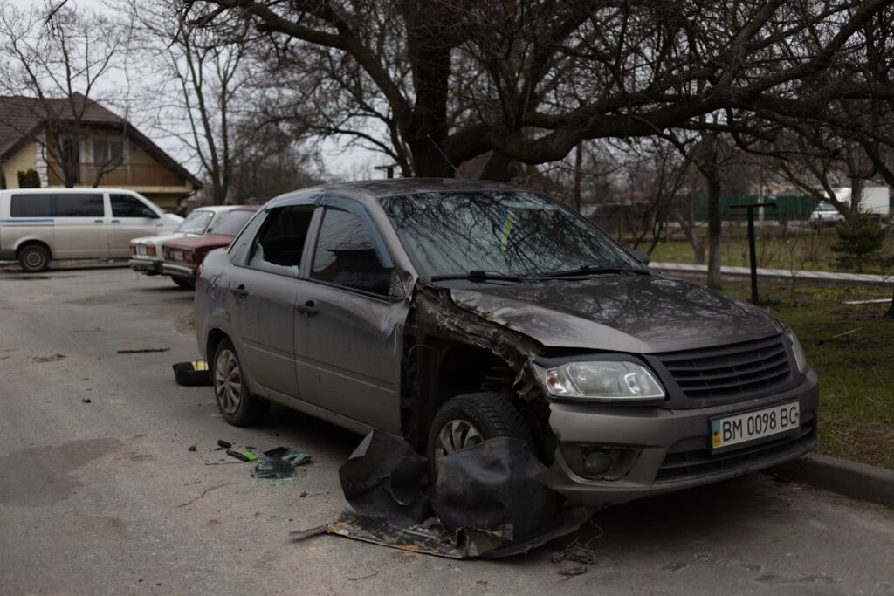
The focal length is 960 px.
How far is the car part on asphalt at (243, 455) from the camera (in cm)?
635.9
